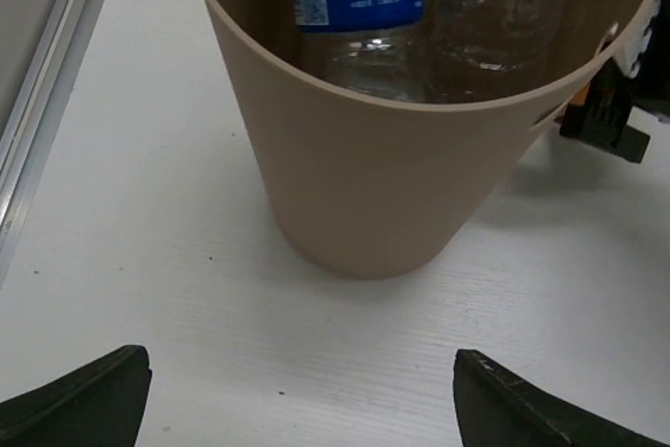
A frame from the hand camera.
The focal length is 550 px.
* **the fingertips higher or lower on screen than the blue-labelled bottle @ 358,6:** lower
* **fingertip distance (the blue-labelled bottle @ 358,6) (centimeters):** 16.3
